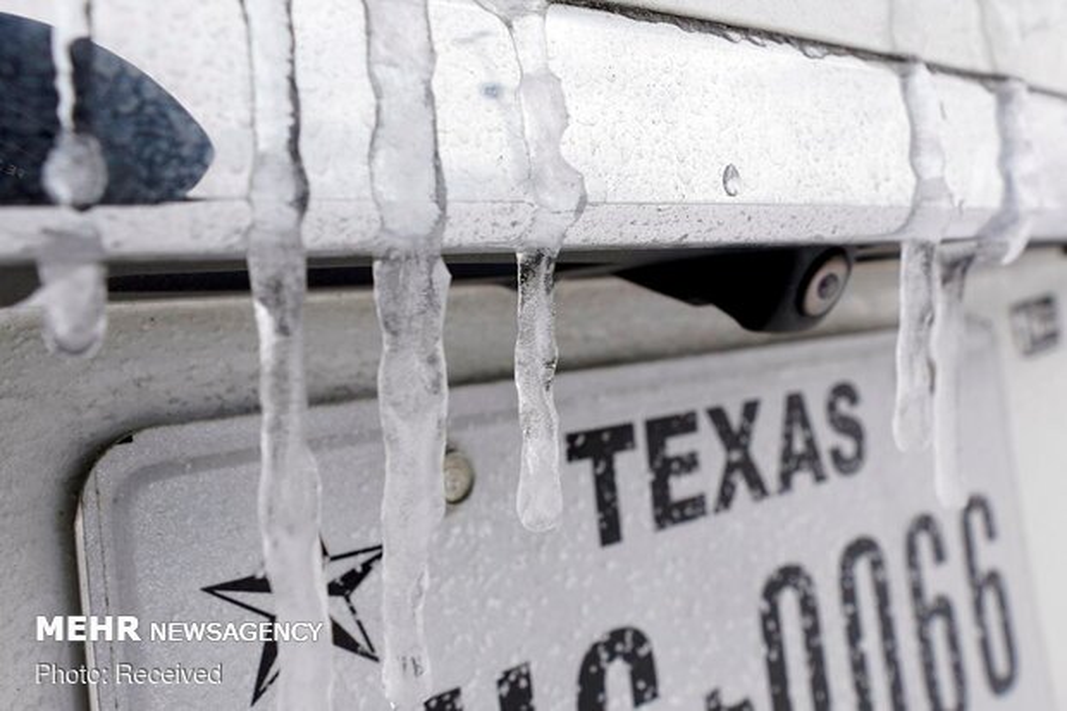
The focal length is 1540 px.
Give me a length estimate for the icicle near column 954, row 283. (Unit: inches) Roughly 4.8 in.
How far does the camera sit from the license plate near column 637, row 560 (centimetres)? Roughly 48.7 cm.
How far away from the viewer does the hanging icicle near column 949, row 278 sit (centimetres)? Roughly 46.2 cm.
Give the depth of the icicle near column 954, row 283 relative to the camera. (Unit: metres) Roughly 0.463 m.
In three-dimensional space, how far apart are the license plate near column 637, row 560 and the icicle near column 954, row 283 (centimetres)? Roughly 13.0 cm.
